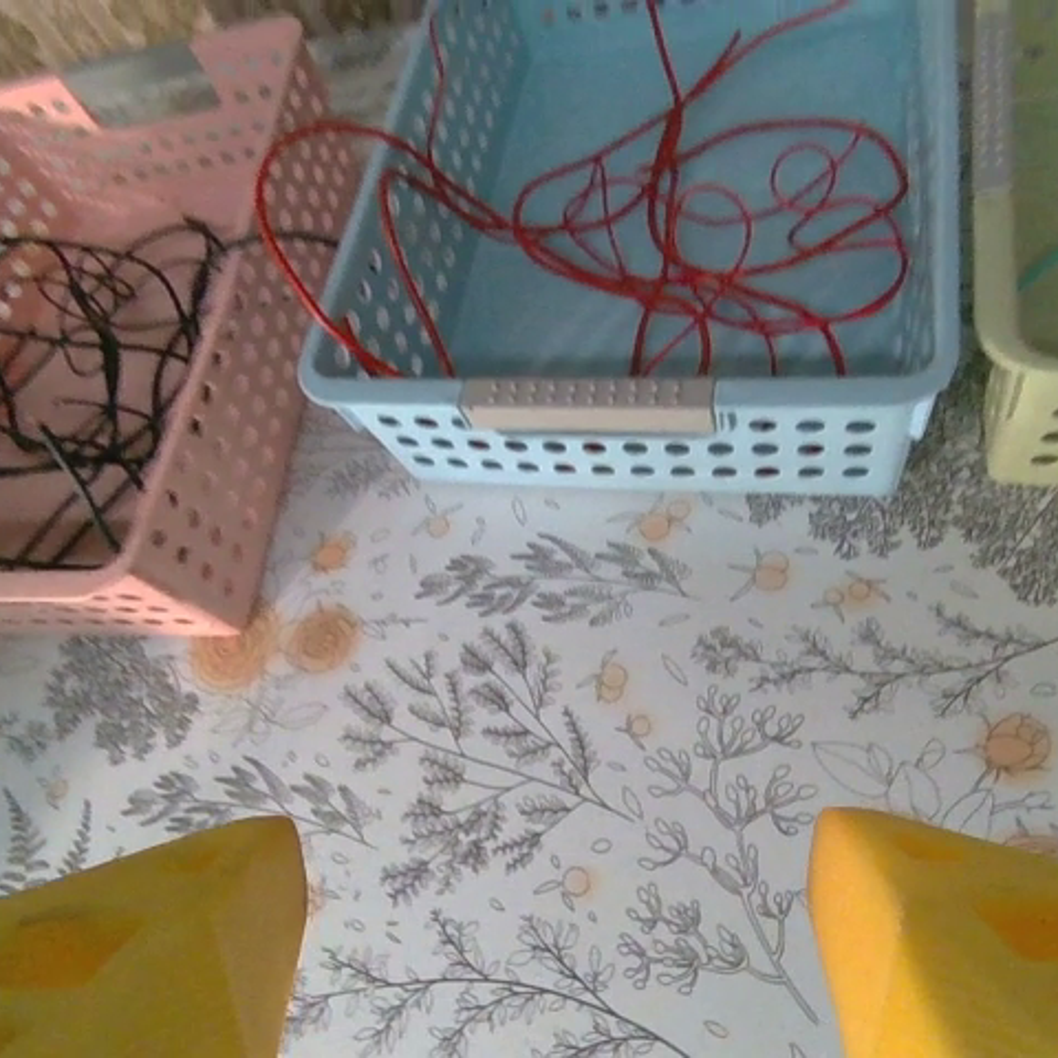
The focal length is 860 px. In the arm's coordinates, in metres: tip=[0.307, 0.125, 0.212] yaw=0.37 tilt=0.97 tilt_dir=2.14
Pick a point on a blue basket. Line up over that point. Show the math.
Blue basket: at (552, 82)
Going straight down, the gripper lands at: (731, 949)
Gap right in the image ≈ -0.043 m
Gap up in the image ≈ 0.409 m
Image right, in the arm's axes = (cos(yaw), sin(yaw)) = (cos(0.37), sin(0.37)) = (0.932, 0.362)
Image up, in the arm's axes = (-sin(yaw), cos(yaw)) = (-0.362, 0.932)
Move = gap right * image right + gap up * image up = -0.043 * (0.932, 0.362) + 0.409 * (-0.362, 0.932) = (-0.188, 0.366) m
New position = tip + move = (0.307, 0.125) + (-0.188, 0.366) = (0.119, 0.491) m
Length of the move = sqrt((-0.188)^2 + 0.366^2) = 0.411 m
Lined up already (within 0.02 m)? 0.411 >= 0.02, so no
